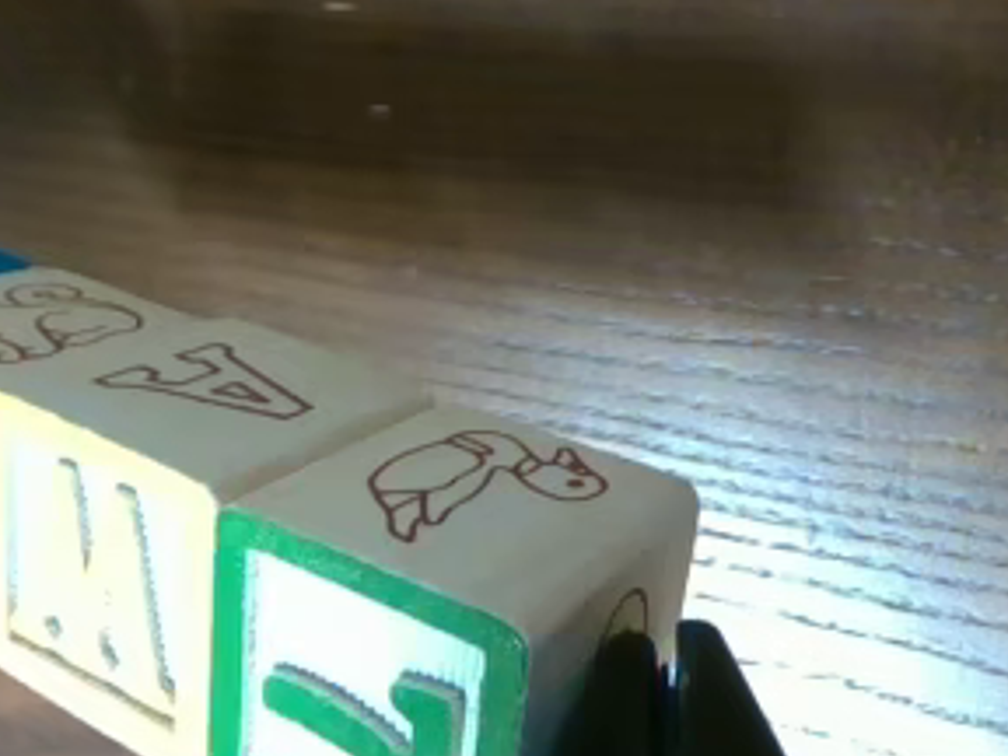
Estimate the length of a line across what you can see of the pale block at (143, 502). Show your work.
Real size ≈ 4.0 cm
Edge pixels: (33, 686), (250, 327)
Size in pixels = √((250 − 33)² + (686 − 327)²) = 419 px
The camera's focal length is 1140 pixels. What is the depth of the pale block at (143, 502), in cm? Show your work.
Depth = focal length × real size ÷ size in pixels = 1140 × 4.0 ÷ 419 = 10.9 cm
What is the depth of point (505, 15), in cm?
17.5
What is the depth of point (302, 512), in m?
0.091
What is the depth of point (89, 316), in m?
0.122
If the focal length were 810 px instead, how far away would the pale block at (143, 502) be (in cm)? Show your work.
Depth = focal length × real size ÷ size in pixels = 810 × 4.0 ÷ 419 = 7.7 cm
